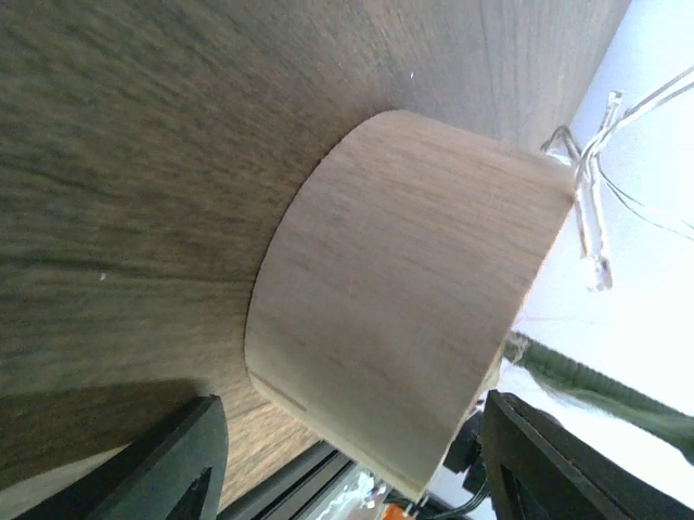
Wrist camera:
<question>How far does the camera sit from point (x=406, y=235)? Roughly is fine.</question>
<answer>8 cm</answer>
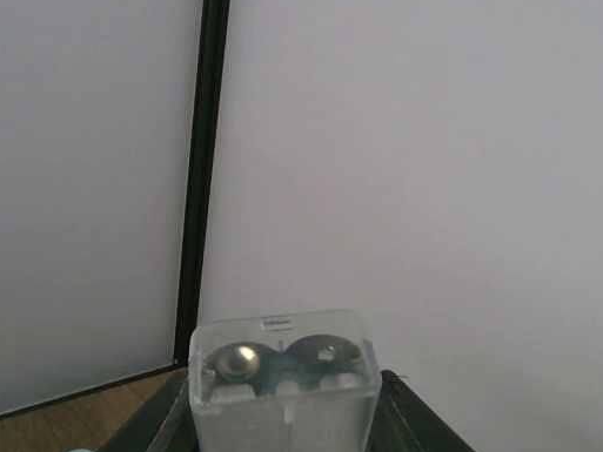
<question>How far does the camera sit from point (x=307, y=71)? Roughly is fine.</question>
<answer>55 cm</answer>
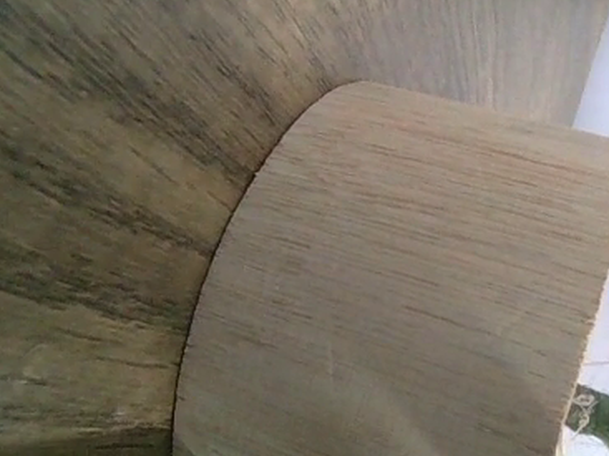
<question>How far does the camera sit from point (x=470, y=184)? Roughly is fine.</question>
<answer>9 cm</answer>
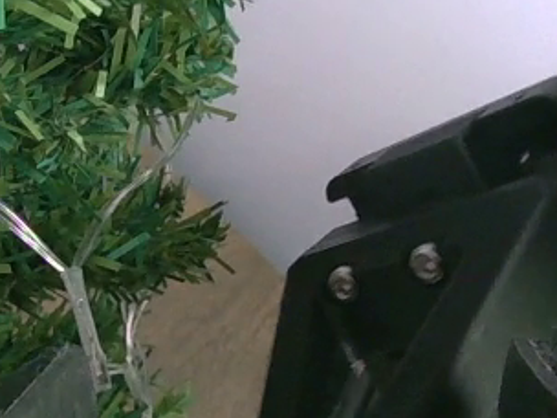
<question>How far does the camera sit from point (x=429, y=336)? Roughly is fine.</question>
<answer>11 cm</answer>
